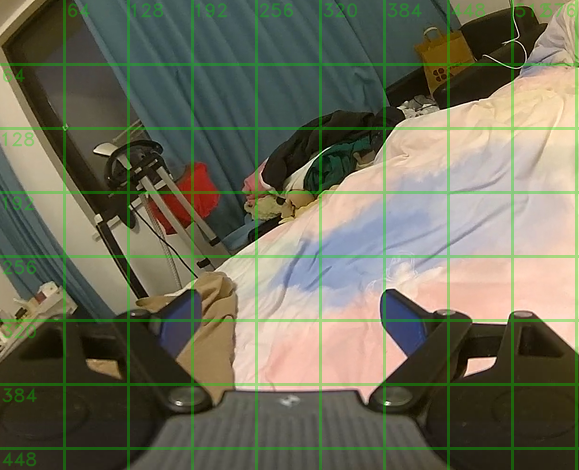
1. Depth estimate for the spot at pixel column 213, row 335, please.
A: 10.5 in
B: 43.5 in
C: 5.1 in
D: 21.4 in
D
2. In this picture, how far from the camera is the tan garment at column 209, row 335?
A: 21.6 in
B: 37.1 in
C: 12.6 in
A
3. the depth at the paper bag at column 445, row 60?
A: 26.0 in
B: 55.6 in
B
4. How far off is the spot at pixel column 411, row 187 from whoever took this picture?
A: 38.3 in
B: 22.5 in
B
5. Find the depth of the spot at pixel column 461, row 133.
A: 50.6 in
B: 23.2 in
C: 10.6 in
B
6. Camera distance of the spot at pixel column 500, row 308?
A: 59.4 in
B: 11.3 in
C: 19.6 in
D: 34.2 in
B
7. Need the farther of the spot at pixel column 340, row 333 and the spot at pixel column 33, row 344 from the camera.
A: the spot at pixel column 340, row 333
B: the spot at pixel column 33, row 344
A
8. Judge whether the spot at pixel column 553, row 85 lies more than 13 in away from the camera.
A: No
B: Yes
B
